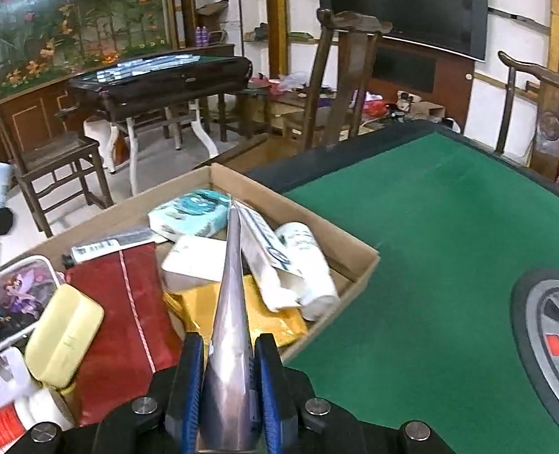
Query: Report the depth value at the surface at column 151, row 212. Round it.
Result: 29 centimeters
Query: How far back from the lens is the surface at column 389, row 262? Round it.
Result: 30 centimeters
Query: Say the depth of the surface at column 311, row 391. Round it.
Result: 9 centimeters
